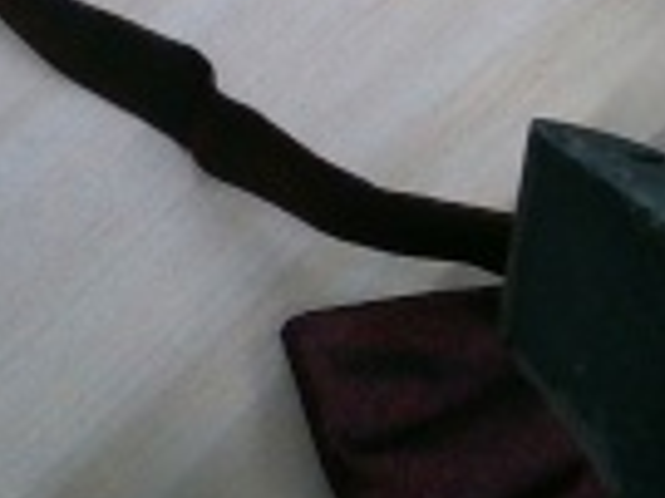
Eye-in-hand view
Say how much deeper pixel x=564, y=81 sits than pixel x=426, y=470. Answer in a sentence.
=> Pixel x=564, y=81 sits 3 centimetres further back.
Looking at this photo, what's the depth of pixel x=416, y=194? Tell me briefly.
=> Depth: 15 centimetres.
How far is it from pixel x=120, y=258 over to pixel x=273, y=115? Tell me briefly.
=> About 3 centimetres.
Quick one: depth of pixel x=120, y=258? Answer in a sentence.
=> That's 15 centimetres.
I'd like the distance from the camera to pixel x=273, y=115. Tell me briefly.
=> Close to 16 centimetres.
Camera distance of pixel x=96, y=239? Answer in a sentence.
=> Pixel x=96, y=239 sits about 15 centimetres away.
